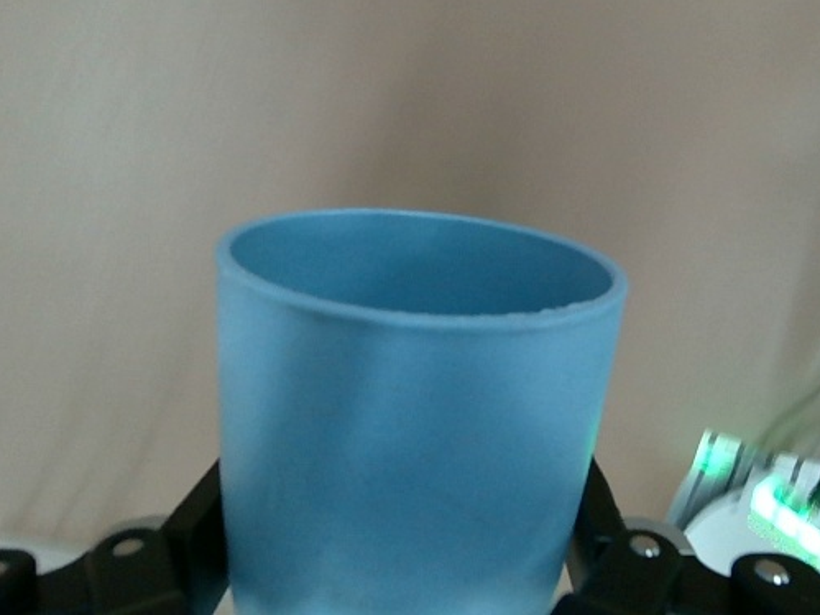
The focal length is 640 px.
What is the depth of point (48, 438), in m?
0.419
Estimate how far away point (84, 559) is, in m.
0.110
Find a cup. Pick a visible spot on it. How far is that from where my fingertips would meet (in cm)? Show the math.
Where the fingertips would meet: pixel (408, 468), depth ≈ 16.4 cm
Cup: pixel (416, 359), depth ≈ 9.2 cm
Forward = object depth − fingertip depth = 9.2 − 16.4 = -7.2 cm
Right of the fingertips ≈ 0.6 cm
Down from the fingertips ≈ -4.3 cm
Straight-line distance = √(forward² + right² + down²) = √((-7.2)² + 0.6² + (-4.3)²) = 8.4 cm
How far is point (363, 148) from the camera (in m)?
0.444
